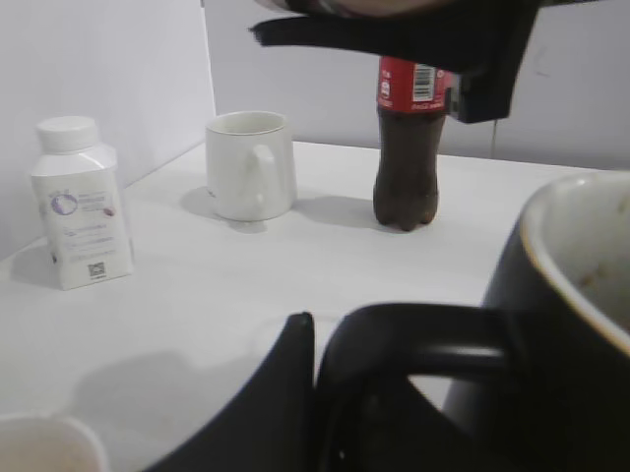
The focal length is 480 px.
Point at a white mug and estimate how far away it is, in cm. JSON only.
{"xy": [251, 165], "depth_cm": 44.7}
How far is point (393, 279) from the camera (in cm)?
38.5
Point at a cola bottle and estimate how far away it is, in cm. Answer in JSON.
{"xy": [408, 148], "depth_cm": 42.8}
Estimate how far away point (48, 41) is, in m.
0.445
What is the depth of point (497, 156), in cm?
66.4
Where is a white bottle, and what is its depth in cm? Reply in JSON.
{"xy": [81, 215], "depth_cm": 35.9}
